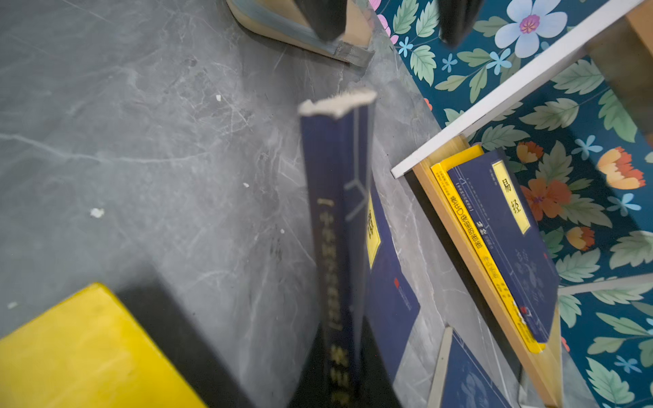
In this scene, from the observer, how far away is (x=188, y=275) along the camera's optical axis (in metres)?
0.12

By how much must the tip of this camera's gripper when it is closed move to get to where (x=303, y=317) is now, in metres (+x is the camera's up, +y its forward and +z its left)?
(-0.023, 0.055, 0.024)

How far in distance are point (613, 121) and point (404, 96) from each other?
30.3cm

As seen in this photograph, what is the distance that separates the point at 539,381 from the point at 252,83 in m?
0.39

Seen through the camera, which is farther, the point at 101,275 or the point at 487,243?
the point at 487,243

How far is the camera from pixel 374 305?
0.17 m

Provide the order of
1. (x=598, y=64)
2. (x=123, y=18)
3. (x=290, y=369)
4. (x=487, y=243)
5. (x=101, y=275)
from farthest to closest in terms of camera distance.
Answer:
1. (x=598, y=64)
2. (x=487, y=243)
3. (x=123, y=18)
4. (x=290, y=369)
5. (x=101, y=275)

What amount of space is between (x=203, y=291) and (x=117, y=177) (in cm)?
7.2

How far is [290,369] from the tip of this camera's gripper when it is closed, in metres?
0.07

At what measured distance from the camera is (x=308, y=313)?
0.15 metres

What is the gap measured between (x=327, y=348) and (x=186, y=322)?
95 mm

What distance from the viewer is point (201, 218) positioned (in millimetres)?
136

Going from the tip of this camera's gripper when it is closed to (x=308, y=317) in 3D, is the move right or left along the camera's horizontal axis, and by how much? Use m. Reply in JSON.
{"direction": "left", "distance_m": 0.020}

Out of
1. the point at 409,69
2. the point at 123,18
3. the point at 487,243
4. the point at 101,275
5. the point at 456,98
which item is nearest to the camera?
the point at 101,275

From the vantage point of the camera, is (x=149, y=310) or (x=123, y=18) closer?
(x=149, y=310)

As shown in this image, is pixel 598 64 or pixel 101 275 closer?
pixel 101 275

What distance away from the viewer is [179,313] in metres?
0.11

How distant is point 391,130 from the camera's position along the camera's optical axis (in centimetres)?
32.3

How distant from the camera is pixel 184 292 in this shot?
0.390 feet

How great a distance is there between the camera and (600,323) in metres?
0.40

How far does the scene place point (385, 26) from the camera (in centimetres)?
51.1

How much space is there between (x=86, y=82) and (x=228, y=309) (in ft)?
0.47

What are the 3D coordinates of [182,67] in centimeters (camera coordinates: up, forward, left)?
(8.8, 16.7, 11.6)

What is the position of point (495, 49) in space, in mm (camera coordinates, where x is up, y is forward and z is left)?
(243, 402, -269)

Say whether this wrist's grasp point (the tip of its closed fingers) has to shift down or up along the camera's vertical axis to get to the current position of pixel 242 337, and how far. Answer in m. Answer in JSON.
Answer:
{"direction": "down", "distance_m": 0.022}

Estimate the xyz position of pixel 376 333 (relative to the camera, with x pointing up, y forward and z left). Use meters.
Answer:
(-0.092, 0.166, -0.025)
